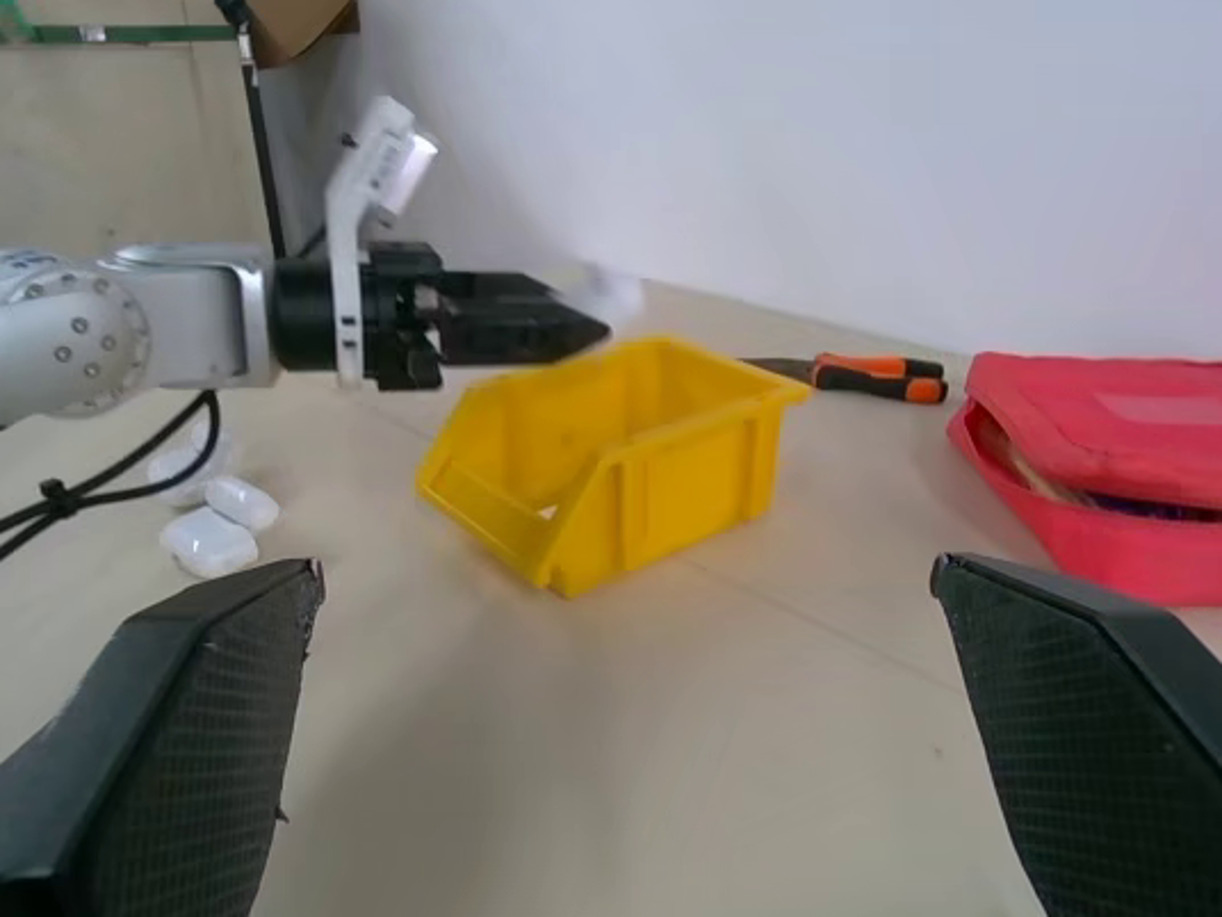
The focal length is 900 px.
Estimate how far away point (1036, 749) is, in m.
0.081
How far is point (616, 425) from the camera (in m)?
0.568
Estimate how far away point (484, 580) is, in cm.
50.4
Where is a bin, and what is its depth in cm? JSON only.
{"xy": [623, 457], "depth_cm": 41.7}
